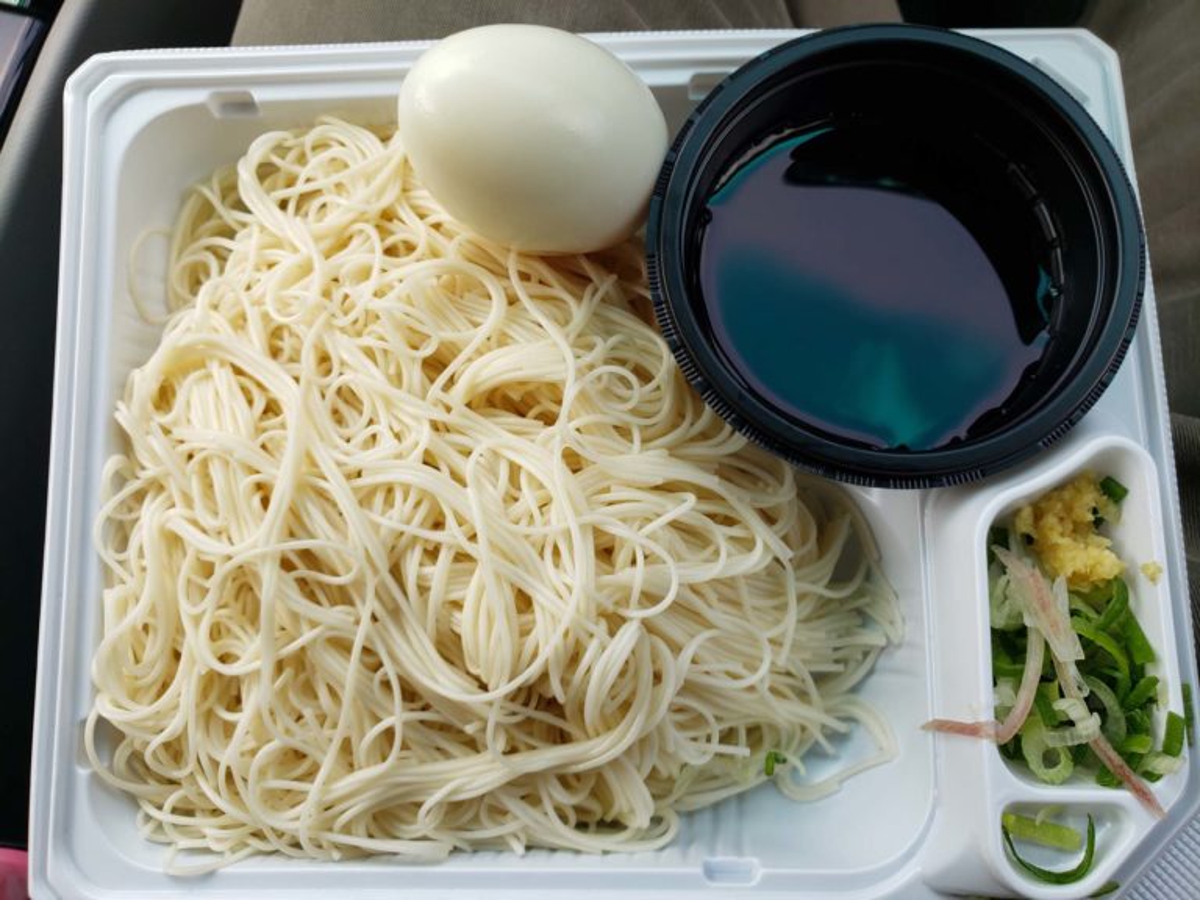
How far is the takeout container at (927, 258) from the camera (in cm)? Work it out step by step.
Edge pixels: (647, 255), (1146, 255)
True size ≈ 11.6 cm
Size in the image = 1146 − 647 = 499 px
Focal length ≈ 900 px
Distance = focal length × true size ÷ size in the image = 900 × 11.6 ÷ 499 = 20.9 cm
